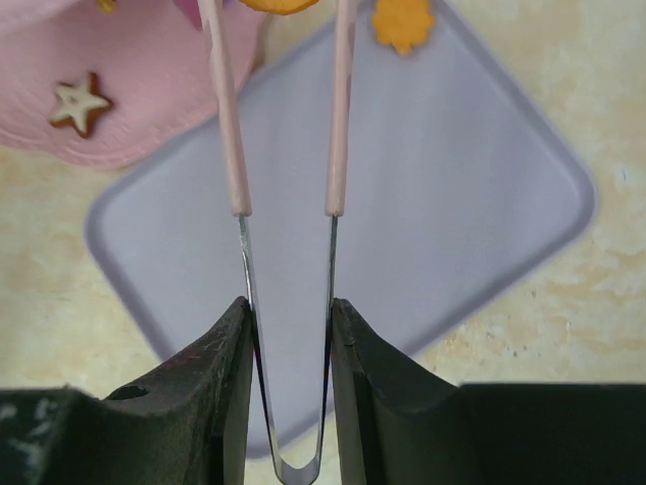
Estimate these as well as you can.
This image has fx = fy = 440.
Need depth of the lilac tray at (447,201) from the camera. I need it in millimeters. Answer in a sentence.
The lilac tray at (447,201) lies at roughly 308 mm from the camera.

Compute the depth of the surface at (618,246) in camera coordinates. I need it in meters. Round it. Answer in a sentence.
Relative to the camera, the surface at (618,246) sits at a depth of 0.30 m.

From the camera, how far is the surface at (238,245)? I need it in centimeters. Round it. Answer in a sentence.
Measured from the camera, the surface at (238,245) is 31 cm away.

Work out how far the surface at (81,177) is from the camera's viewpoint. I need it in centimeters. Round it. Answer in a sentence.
The distance between the lens and the surface at (81,177) is 33 cm.

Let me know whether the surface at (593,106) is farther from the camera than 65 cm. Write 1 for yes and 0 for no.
0

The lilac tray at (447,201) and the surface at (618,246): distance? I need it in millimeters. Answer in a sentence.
The estimated distance from the surface at (618,246) to the lilac tray at (447,201) is 117 mm.

